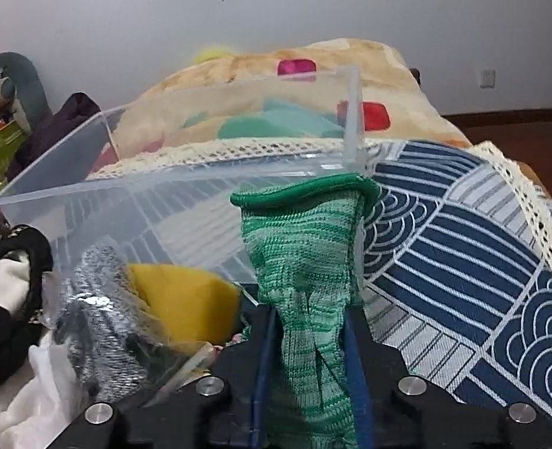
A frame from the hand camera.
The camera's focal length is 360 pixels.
Q1. Verify: the green knitted glove at (310, 264) has smaller depth from the camera than the yellow cloth at (181, 305). Answer in JSON.
A1. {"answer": true}

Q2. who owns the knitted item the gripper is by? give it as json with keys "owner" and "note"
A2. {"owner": null, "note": "can't tell who owns it from a photo"}

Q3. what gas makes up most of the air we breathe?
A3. nitrogen

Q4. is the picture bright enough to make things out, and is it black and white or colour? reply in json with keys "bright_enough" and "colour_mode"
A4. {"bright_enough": true, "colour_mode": "colour"}

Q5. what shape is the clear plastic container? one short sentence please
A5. it's a rectangular box shape with straight sides.

